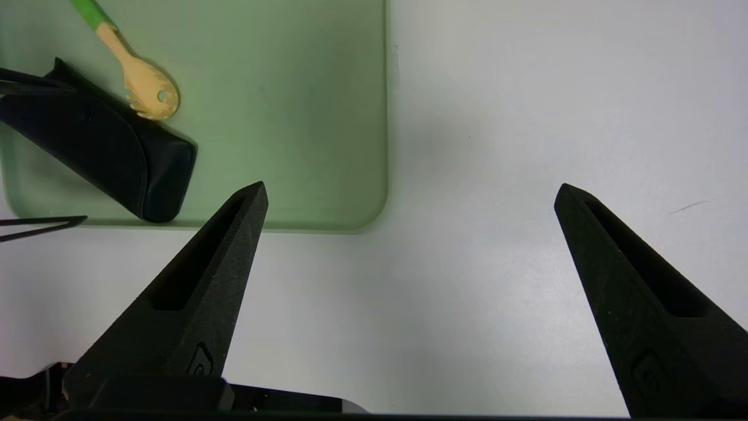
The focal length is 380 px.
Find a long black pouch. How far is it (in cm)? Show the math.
Pixel: (133, 159)
Opposite edges: (33, 95), (185, 193)
Span in pixels = √((185 − 33)² + (193 − 95)²) = 181 px
Actual span ≈ 14.8 cm
Depth = focal length × actual span / span in pixels = 380 × 14.8 / 181 = 31.1 cm
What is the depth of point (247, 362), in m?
0.337
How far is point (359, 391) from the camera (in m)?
0.315
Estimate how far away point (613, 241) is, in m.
0.091
